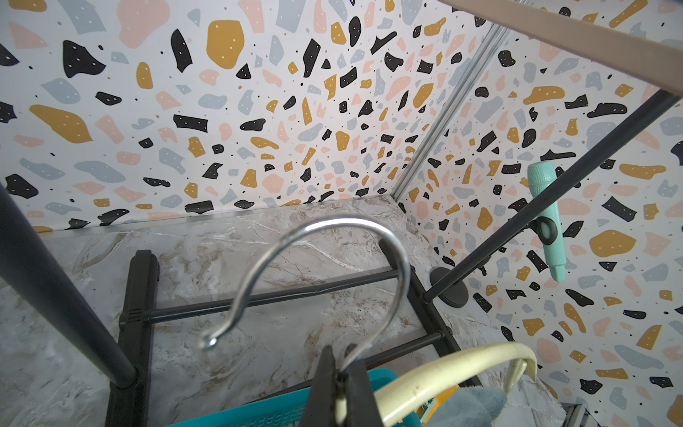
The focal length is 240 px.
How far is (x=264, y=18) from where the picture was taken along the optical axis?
369mm

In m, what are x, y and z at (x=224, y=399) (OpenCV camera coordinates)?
(-0.166, 0.244, 0.351)

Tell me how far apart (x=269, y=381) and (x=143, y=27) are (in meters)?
0.505

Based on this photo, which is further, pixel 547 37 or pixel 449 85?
pixel 449 85

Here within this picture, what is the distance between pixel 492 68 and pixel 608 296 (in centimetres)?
58.6

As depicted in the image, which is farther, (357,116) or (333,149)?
(333,149)

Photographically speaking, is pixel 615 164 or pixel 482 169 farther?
pixel 482 169

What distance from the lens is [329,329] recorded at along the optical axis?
1.567ft

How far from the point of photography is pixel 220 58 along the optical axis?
37.5cm

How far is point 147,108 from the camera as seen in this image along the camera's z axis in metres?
0.373

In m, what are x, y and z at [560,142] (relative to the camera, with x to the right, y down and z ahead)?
(0.529, -0.177, 0.567)

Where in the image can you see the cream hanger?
(443,370)

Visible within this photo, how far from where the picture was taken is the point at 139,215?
0.486 metres

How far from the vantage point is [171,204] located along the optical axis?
507 millimetres

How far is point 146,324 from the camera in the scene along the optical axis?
0.351 m

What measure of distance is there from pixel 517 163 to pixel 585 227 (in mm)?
200

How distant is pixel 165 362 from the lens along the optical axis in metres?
0.353

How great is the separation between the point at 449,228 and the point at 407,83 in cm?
44.6
